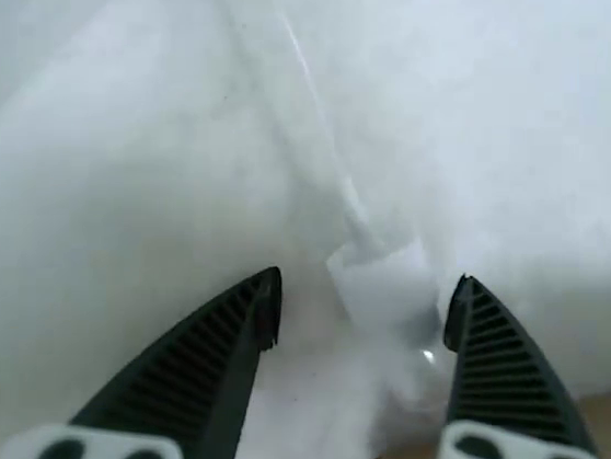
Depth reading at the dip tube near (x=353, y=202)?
Around 14 cm.
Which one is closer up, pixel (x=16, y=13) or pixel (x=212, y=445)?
Pixel (x=212, y=445).
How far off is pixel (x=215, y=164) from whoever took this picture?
Around 13 cm.
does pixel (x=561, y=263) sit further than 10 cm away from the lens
Yes.
